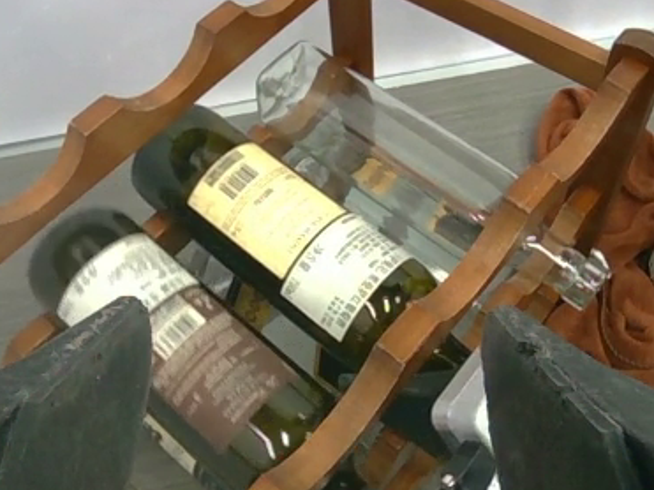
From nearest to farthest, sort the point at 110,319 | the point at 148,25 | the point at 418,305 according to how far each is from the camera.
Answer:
the point at 110,319
the point at 418,305
the point at 148,25

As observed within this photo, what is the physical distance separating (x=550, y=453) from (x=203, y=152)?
389mm

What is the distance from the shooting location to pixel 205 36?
43.3cm

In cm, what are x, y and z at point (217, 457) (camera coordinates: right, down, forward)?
(-5.6, 10.8, 39.1)

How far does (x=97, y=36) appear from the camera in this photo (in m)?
0.68

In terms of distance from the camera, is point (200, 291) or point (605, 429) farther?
point (200, 291)

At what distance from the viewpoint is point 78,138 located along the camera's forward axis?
396mm

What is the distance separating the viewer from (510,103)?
2.403ft

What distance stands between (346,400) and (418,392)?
0.05 metres

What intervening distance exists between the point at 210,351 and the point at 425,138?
0.651 feet

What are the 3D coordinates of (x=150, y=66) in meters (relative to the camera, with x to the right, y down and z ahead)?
(-0.167, -0.170, 0.716)

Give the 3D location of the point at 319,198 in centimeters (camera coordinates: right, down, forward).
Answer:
(-0.4, -2.8, 44.8)

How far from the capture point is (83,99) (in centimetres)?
73.5

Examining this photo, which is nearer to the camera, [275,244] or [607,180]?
[275,244]

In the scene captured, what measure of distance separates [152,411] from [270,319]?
9.9cm

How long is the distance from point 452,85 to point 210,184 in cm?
37.3

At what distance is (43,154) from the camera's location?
74.4cm

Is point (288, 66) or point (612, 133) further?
point (288, 66)

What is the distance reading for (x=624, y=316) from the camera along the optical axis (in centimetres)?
56.3

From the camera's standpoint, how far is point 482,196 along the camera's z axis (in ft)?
1.56

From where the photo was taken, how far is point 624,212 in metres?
0.60

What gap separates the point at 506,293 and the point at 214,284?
18.2cm

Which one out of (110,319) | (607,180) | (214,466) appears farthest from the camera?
(607,180)
